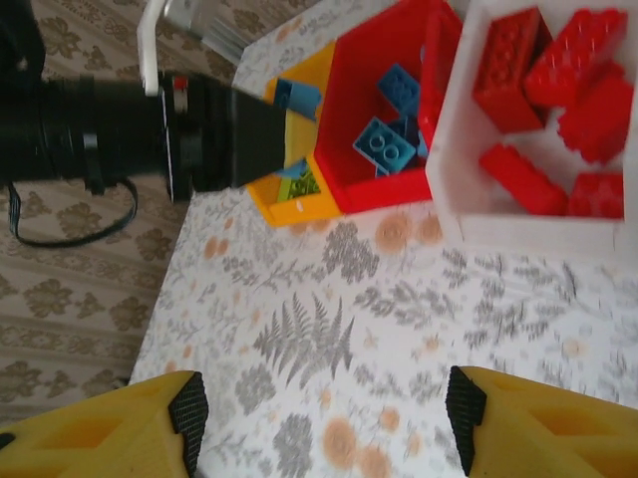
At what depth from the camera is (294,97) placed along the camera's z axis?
255 mm

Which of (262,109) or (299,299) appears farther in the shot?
(299,299)

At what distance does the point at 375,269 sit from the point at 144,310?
1.892ft

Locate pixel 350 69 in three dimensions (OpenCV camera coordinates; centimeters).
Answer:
(2.9, -17.2, 39.4)

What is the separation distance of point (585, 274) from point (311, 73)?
338 mm

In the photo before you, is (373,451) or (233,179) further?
(373,451)

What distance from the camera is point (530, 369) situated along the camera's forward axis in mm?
250

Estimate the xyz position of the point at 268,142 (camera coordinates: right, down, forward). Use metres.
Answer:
(-0.031, -0.057, 0.230)

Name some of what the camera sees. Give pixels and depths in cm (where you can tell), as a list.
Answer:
- white bin [518, 234]: 24.5 cm
- green legos [299, 184]
- yellow-orange bin [289, 209]: 43.4 cm
- red legos [508, 65]: 26.3 cm
- flowery table [329, 329]: 38.8 cm

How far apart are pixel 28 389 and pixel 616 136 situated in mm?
849

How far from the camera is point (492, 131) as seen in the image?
0.976 ft

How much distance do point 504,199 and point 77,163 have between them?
28.6 centimetres

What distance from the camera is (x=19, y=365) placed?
2.086 feet

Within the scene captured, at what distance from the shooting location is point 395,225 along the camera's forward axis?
0.371m

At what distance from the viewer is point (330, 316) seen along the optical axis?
15.47 inches

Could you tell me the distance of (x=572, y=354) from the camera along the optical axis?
0.237 m

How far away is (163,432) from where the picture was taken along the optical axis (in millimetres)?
71

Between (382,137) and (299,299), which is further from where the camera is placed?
(299,299)
